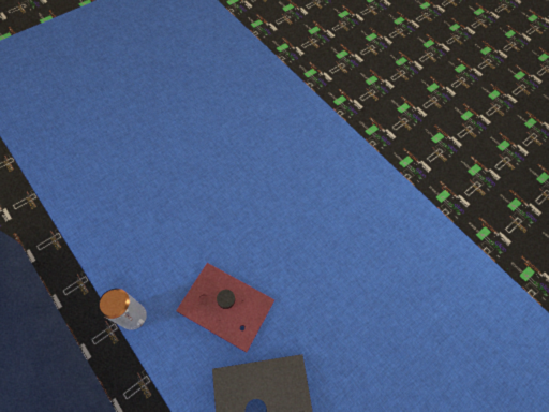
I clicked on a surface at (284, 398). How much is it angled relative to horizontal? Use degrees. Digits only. 0
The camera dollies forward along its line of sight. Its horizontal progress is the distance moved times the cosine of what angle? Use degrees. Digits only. 64
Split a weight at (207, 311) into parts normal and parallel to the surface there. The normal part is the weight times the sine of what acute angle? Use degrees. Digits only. 90
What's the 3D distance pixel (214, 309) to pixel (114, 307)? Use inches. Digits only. 8
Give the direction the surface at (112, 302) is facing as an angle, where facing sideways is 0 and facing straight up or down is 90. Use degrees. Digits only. 90
